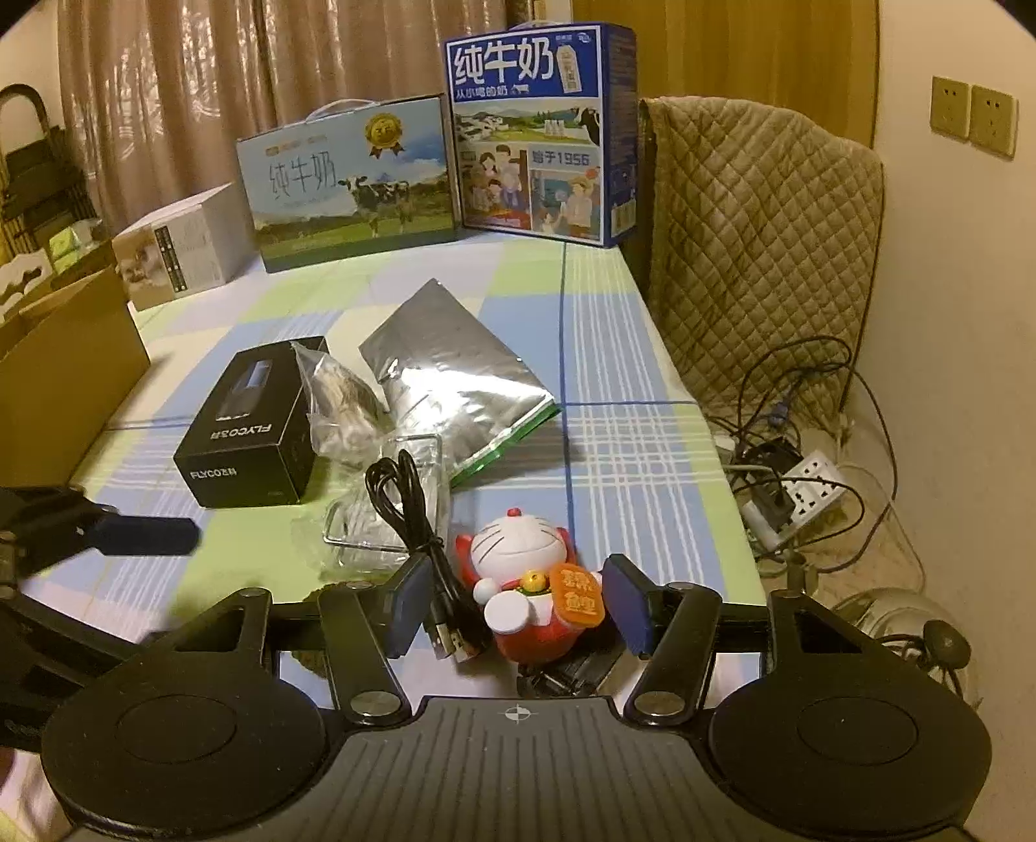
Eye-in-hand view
1. How far off is the white box at 188,247 from whoever took this picture (centimeters)? No need to be exact. Use a full sentence.
The distance from the camera to the white box at 188,247 comes out to 53 cm.
2. how far away is the quilted cover from the camera in this shot
Report lengths in centimeters. No need to be exact. Answer in a sentence.
In camera coordinates, the quilted cover has a depth of 56 cm.
3. Tell which is farther away: the black product box at 246,451 or the cardboard box at 544,100. Answer in a sentence.
In this photo, of the black product box at 246,451 and the cardboard box at 544,100, the more distant one is the cardboard box.
4. For a two-finger grasp, how wide is the silver foil bag (centimeters)? No need to be exact. Answer in a sentence.
The real-world width of the silver foil bag is close to 8 cm.
